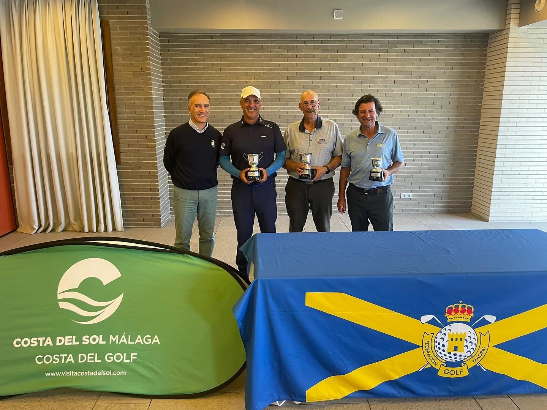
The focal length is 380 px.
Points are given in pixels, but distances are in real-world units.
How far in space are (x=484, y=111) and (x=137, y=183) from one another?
5.02 meters

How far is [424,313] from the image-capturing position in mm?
1849

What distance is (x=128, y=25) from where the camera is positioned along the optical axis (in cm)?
456

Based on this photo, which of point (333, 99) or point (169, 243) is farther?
point (333, 99)

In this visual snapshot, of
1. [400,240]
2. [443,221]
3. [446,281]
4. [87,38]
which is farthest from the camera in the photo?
[443,221]

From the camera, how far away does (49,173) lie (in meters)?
4.81

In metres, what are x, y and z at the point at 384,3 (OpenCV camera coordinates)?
(1.44, -2.61, 4.86)

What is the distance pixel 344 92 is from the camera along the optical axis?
5500 millimetres

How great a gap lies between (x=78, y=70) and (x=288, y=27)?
2660 mm

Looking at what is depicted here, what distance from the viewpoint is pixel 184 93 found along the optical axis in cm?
538

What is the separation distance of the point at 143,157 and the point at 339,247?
357cm

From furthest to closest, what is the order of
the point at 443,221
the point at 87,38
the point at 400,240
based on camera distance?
the point at 443,221 → the point at 87,38 → the point at 400,240

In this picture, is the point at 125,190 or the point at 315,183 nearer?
the point at 315,183

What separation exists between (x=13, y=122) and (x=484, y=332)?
5.33 meters

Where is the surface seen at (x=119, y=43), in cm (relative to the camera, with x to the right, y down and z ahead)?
(-188, -198, 460)

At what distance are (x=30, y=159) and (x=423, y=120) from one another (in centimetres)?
542

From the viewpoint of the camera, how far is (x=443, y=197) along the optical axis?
5863 mm

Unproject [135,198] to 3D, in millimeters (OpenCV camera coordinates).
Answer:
(-1859, -89, 5055)

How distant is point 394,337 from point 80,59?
4575 millimetres

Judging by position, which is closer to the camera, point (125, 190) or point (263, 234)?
point (263, 234)

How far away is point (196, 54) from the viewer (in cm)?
527

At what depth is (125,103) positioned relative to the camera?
477cm

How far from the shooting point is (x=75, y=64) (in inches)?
177
